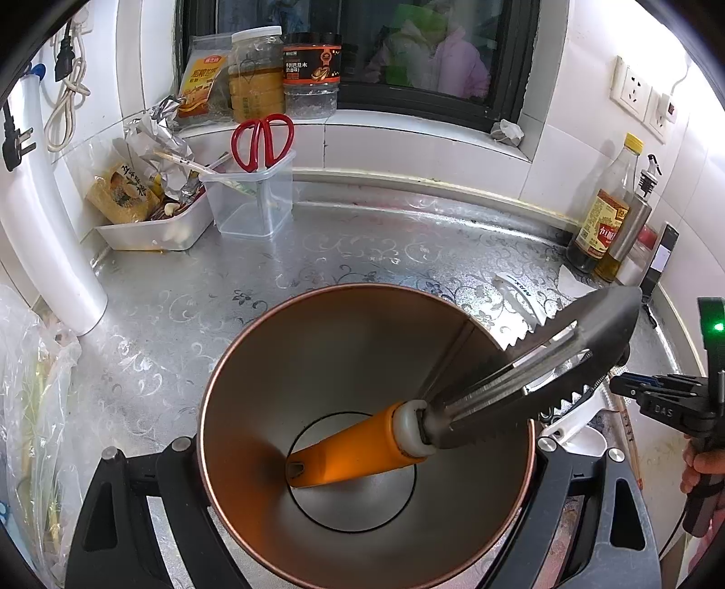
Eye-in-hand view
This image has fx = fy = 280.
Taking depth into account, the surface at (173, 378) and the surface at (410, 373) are 20.0cm apart.
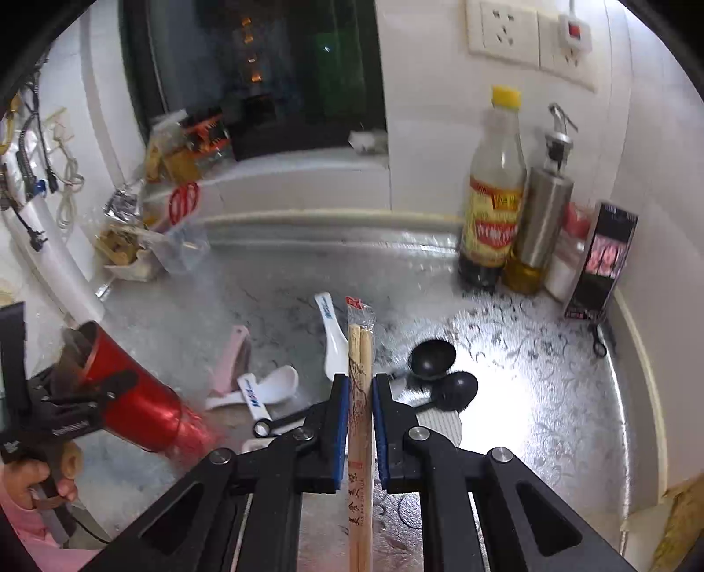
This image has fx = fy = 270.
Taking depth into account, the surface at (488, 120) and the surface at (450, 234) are 17.5cm apart.
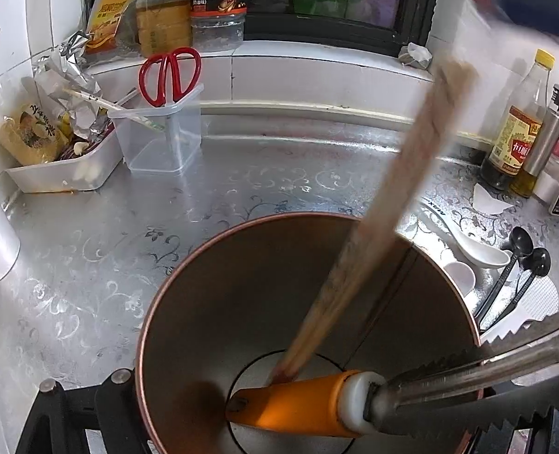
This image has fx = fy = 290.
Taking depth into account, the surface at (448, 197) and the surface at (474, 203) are 4.5cm apart.
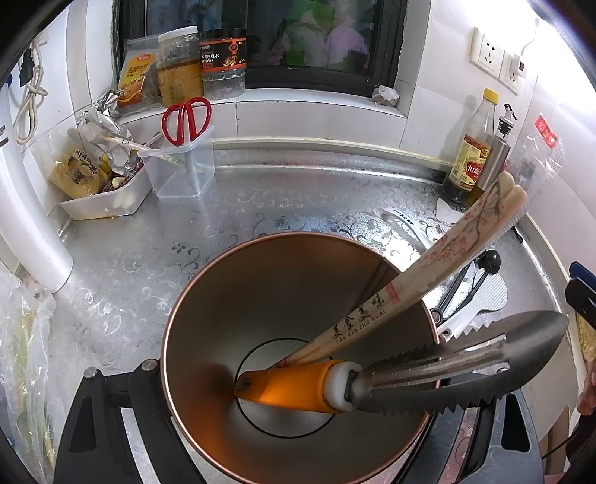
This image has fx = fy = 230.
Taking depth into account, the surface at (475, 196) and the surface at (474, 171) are 8.0cm apart.
